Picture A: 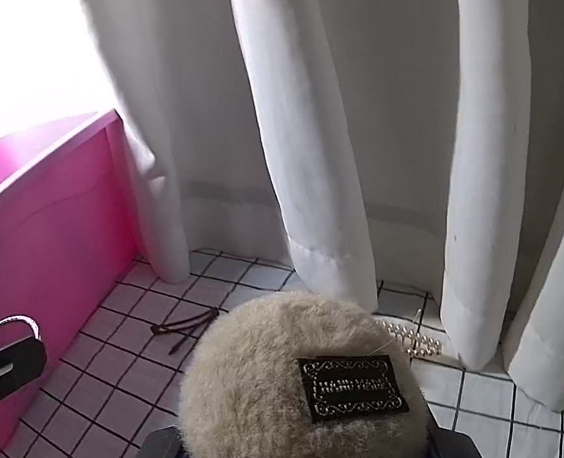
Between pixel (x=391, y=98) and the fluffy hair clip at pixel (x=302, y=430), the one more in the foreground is the fluffy hair clip at pixel (x=302, y=430).
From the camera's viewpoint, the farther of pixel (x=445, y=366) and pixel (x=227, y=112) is pixel (x=227, y=112).
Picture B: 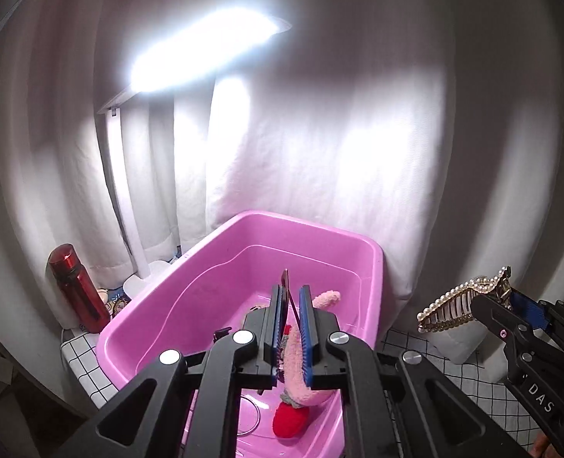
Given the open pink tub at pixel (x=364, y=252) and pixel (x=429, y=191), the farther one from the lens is the open pink tub at pixel (x=364, y=252).
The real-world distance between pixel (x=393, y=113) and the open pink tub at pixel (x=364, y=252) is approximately 216 mm.
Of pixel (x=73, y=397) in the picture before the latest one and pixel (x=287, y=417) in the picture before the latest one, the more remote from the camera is pixel (x=73, y=397) in the picture before the latest one.
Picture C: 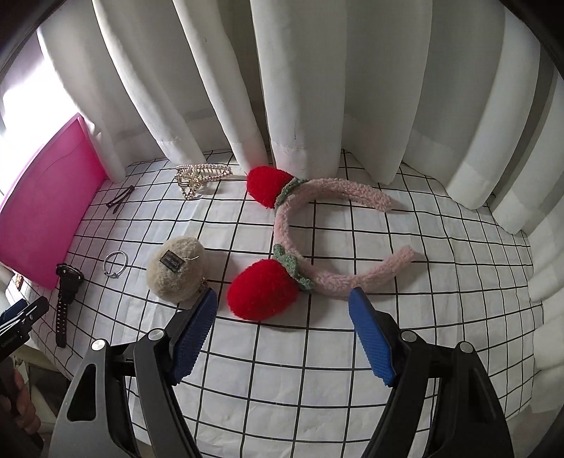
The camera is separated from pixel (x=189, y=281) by 200 mm.
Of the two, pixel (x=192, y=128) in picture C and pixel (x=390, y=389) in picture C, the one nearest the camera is pixel (x=390, y=389) in picture C.
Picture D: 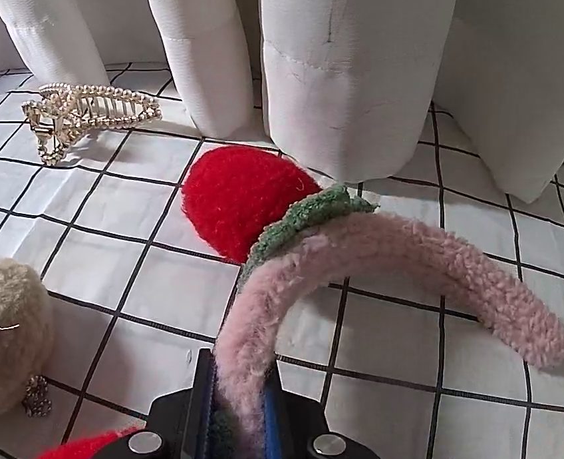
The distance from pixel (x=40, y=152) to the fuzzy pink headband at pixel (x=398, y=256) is 216 mm.
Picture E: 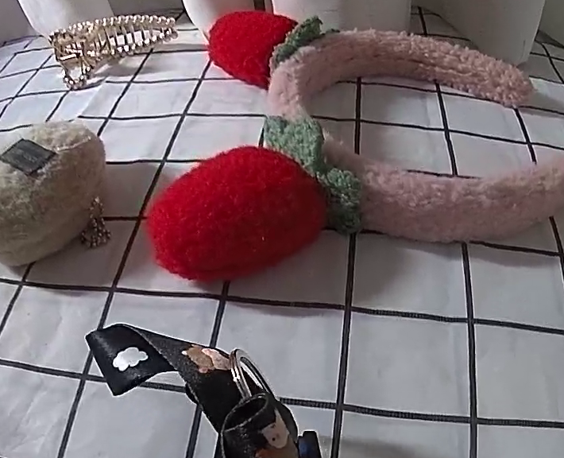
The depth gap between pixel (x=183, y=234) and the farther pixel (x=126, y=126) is 99 mm.
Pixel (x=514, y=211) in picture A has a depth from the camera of 207 mm.
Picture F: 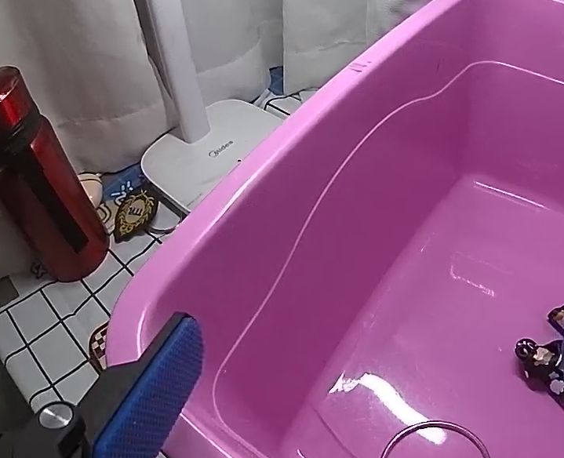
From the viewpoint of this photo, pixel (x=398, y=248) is 359 mm away.
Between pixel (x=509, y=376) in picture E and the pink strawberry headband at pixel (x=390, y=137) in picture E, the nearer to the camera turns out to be pixel (x=509, y=376) in picture E.
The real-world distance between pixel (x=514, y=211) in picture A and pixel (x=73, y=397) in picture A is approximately 388 mm.
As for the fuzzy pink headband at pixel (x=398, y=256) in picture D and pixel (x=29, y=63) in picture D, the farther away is pixel (x=29, y=63) in picture D.
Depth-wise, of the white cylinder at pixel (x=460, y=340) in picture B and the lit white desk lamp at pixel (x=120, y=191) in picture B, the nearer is the white cylinder.
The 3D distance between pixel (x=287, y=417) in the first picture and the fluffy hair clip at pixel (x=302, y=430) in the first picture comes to 4 mm.
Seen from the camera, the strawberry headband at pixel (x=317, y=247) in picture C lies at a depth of 243 mm.
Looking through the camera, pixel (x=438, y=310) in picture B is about 131 mm away.
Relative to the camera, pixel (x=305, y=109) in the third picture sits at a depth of 191 mm.
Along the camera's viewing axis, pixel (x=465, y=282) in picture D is 165 mm out.
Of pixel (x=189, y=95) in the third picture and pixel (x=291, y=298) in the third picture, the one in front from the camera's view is pixel (x=291, y=298) in the third picture.
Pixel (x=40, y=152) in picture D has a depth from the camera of 223 mm.
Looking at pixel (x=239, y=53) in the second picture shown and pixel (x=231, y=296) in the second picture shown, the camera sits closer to pixel (x=239, y=53) in the second picture shown.
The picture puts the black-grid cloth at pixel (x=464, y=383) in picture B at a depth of 278 mm.
